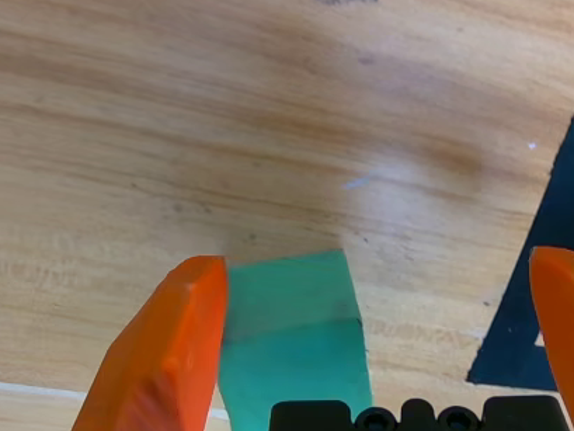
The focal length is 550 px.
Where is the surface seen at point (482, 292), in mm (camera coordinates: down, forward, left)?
(27, 184, -67)

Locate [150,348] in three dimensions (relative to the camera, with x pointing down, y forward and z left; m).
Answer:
(0.024, 0.101, 0.024)

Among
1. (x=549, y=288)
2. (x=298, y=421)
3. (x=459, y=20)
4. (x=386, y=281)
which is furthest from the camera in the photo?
(x=386, y=281)

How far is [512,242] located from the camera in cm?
17.7

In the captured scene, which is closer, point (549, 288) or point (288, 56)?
point (549, 288)

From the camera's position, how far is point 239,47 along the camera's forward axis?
15.4 cm

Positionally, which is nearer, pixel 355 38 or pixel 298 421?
pixel 298 421

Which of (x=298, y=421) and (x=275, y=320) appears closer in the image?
(x=298, y=421)

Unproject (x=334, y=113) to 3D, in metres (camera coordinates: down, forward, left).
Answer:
(-0.029, 0.160, -0.014)

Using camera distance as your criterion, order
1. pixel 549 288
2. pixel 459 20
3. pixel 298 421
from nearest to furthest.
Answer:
pixel 298 421
pixel 549 288
pixel 459 20

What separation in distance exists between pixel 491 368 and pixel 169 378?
0.460 feet

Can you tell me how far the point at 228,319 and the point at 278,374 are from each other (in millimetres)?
20

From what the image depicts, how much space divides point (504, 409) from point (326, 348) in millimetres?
65

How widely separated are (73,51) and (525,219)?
14.2 centimetres

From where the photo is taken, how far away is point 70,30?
5.99 inches

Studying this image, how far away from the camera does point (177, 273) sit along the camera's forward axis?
126 millimetres

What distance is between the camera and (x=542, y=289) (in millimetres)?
125

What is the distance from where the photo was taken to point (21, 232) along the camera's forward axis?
174mm

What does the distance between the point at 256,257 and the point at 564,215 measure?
0.102 m

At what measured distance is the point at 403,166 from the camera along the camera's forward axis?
0.166m

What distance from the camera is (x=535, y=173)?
16.8cm

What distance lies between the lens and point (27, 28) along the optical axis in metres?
0.152

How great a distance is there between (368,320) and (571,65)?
10.3 cm
